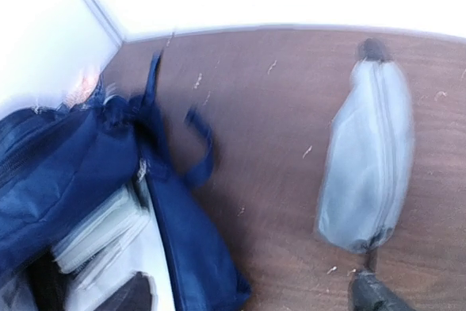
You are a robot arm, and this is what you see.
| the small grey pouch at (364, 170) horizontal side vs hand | right |
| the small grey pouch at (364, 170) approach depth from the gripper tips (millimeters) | 125 |
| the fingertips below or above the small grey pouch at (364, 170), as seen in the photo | below |
